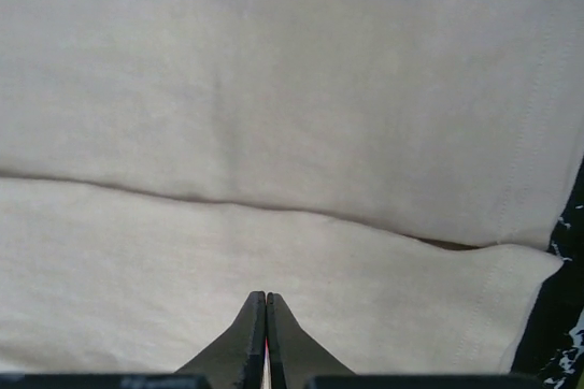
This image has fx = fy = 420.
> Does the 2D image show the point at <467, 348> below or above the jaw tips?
In the 2D image, the point at <467, 348> is below the jaw tips.
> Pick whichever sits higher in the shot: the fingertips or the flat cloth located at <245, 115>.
In the shot, the flat cloth located at <245, 115> appears higher than the fingertips.
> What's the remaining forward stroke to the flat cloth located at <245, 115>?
About 3.4 inches along the axis.
